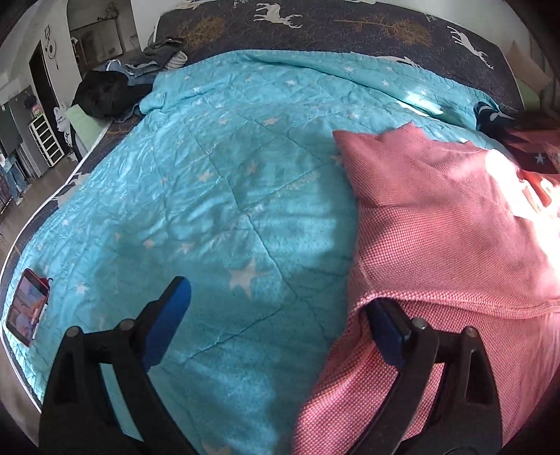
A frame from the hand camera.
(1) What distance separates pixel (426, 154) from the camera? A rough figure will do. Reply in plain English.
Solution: Seen from the camera, pixel (426, 154) lies at a depth of 174 millimetres.
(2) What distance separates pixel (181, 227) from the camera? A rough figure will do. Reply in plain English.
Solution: Seen from the camera, pixel (181, 227) lies at a depth of 217 millimetres.
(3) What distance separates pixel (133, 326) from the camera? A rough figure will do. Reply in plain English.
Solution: Seen from the camera, pixel (133, 326) lies at a depth of 65 millimetres.
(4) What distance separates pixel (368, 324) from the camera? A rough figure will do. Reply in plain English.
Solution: Seen from the camera, pixel (368, 324) lies at a depth of 86 millimetres.
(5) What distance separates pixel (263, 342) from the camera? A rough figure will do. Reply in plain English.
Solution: Seen from the camera, pixel (263, 342) lies at a depth of 102 millimetres.
